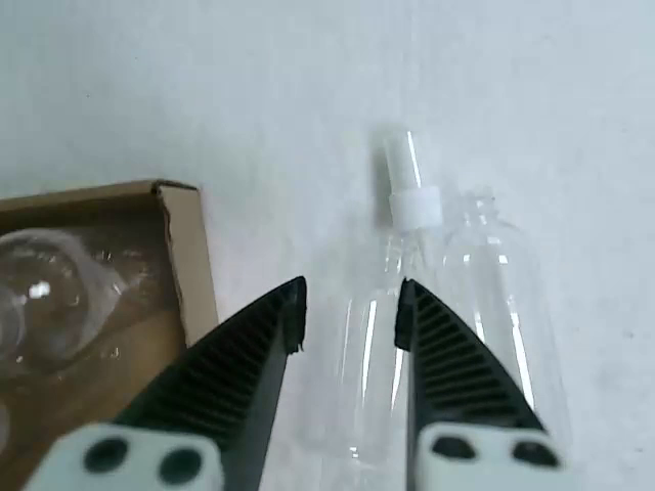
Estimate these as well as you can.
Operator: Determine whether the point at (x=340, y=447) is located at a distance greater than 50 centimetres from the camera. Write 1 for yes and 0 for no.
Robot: 0
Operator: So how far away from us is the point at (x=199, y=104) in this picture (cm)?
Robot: around 23.1 centimetres
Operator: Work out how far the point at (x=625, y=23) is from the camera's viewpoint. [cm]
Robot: around 22.9 centimetres
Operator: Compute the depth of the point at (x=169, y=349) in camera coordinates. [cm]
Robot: around 22.4 centimetres
